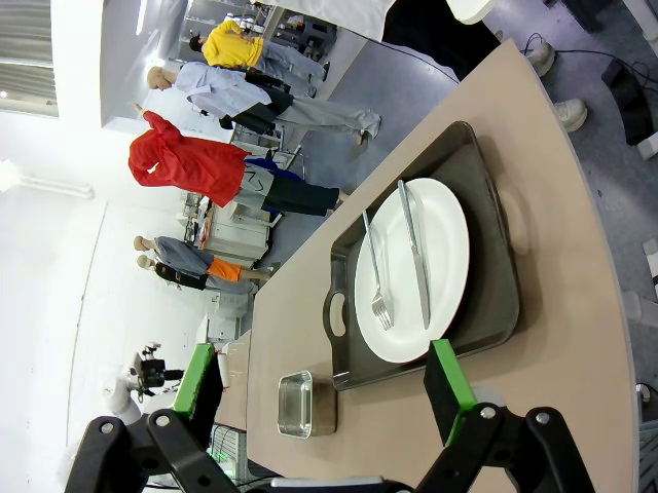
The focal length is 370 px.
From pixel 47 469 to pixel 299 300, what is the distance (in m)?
4.793

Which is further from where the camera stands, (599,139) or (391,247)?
(599,139)

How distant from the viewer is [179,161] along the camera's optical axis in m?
2.341

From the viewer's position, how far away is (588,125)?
1049mm

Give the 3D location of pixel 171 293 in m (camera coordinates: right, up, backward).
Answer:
(-2.324, -0.590, -5.112)

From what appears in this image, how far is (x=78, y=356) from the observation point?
394.1 centimetres

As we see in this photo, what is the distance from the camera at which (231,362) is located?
237.7cm

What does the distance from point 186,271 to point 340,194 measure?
2.342 meters

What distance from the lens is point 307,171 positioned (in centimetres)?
402.3

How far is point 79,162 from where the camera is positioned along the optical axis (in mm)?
4256

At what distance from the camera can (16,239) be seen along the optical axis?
3840 mm

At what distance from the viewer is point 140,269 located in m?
4.937

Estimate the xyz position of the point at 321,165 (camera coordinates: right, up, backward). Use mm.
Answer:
(-87, 861, -3625)

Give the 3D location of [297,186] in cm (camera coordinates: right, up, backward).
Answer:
(-24.4, 50.1, -277.5)

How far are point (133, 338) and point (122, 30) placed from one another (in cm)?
385.9

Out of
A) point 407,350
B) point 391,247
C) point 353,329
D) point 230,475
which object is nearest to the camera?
point 407,350

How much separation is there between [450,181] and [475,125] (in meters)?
0.084

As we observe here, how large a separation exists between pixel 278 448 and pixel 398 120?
6.981 feet

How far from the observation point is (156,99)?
444.8 centimetres

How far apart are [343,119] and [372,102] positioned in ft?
1.222

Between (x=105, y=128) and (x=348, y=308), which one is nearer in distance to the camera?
(x=348, y=308)

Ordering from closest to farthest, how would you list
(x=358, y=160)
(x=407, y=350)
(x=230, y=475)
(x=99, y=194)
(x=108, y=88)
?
(x=407, y=350) < (x=230, y=475) < (x=358, y=160) < (x=108, y=88) < (x=99, y=194)

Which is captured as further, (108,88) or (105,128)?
(105,128)
